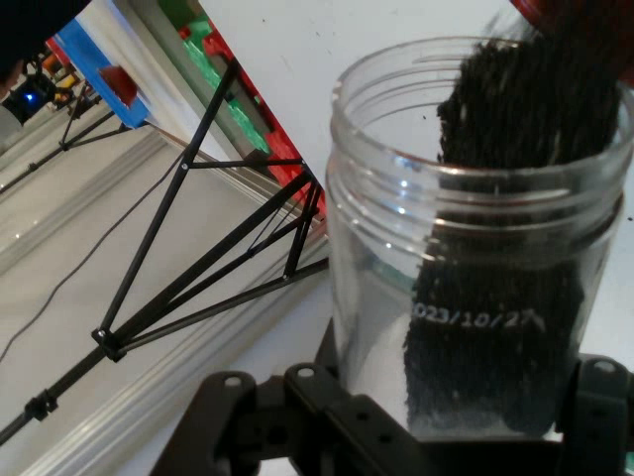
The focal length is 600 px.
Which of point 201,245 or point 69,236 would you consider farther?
point 69,236

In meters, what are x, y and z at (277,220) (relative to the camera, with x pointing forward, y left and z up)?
(1.444, 0.094, 0.045)

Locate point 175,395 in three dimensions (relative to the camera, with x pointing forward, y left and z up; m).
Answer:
(1.190, 0.278, -0.309)

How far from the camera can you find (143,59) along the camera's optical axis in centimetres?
139.3

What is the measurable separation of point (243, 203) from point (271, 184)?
237 millimetres

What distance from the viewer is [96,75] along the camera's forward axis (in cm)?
205.0

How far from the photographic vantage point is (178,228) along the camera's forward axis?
2035 millimetres

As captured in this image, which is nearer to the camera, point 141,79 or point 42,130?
point 141,79

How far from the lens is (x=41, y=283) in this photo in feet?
8.304

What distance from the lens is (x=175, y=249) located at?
1.923m

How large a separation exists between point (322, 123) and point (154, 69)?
849mm

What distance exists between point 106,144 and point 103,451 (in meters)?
2.774

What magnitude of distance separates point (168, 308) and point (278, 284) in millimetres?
227

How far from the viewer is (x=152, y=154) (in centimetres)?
313.2

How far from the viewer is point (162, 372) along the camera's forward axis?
3.929ft

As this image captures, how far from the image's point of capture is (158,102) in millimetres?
1755

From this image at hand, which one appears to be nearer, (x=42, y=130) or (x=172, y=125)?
(x=172, y=125)
